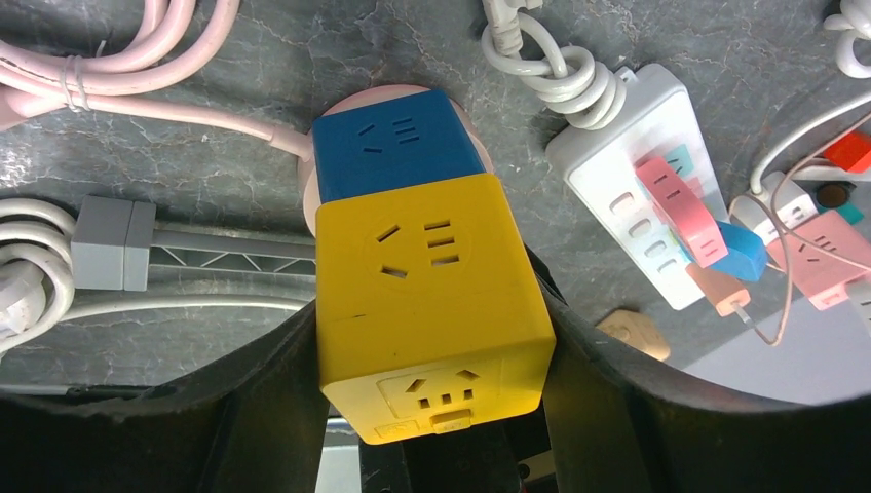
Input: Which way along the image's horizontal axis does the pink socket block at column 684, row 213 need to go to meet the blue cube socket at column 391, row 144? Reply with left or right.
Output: left
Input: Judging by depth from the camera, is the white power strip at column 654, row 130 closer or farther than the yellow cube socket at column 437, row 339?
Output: farther
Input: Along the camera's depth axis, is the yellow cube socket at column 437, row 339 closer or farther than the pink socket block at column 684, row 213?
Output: closer
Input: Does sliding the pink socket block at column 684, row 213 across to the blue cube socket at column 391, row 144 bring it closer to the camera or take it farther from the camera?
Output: closer
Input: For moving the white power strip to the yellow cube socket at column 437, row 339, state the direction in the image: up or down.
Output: down
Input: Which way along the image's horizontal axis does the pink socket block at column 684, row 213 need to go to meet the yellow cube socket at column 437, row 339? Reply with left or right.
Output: left
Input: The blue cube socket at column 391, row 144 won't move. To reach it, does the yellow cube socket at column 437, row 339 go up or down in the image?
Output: up
